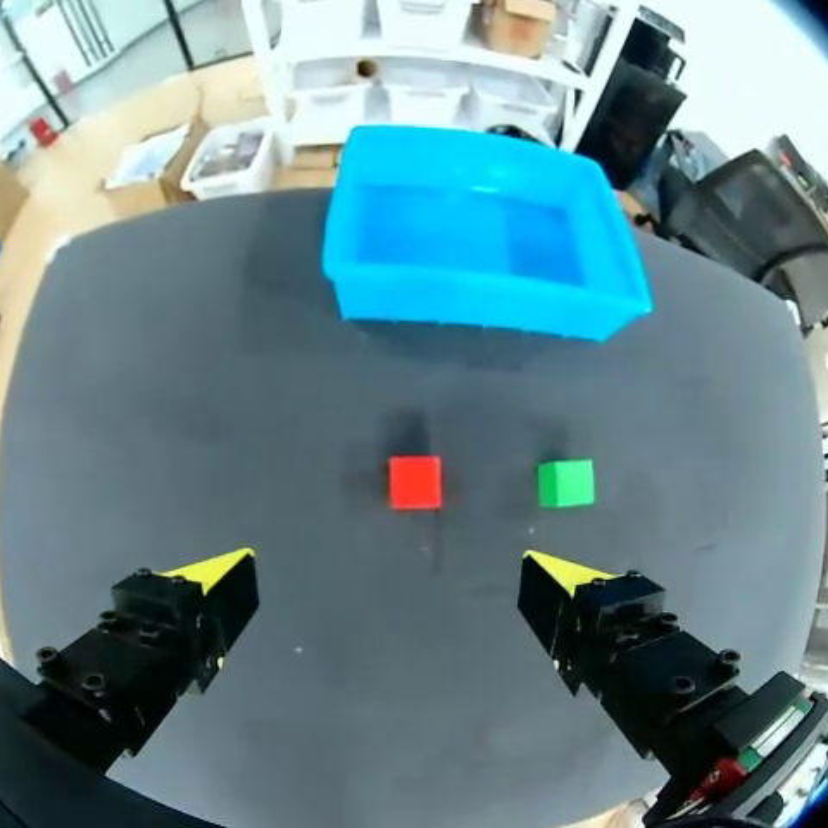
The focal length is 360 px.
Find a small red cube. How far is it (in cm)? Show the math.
Location: (413, 475)
Opposite edges: (414, 456), (414, 508)
Apparent size = 508 - 456 = 52 px
Actual size ~ 3.1 cm
Depth = focal length * actual size / apparent size = 360 * 3.1 / 52 = 21.5 cm
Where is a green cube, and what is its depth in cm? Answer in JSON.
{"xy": [566, 482], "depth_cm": 21.8}
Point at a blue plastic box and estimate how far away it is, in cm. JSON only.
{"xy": [454, 225], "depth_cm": 28.8}
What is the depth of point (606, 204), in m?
0.227
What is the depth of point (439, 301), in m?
0.233
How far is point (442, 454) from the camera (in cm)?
24.8
